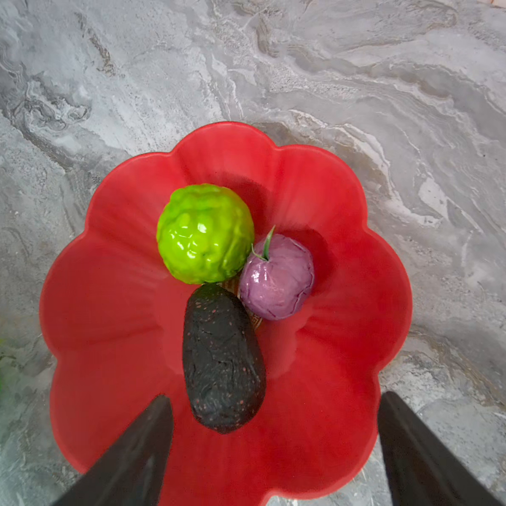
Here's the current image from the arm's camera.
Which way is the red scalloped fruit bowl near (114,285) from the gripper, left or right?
Left.

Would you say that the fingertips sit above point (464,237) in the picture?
No.

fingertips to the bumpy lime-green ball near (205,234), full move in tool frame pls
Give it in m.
0.041 m left, 0.012 m up, 0.107 m forward.

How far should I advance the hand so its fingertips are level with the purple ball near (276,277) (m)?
0.097 m.

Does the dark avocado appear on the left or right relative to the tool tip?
Left.

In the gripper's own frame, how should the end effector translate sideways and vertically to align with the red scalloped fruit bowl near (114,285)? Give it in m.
0.127 m left, 0.043 m down.

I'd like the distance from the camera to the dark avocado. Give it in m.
0.177 m.

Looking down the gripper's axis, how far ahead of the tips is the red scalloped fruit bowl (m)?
0.136 m.

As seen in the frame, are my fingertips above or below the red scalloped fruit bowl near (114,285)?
Below.

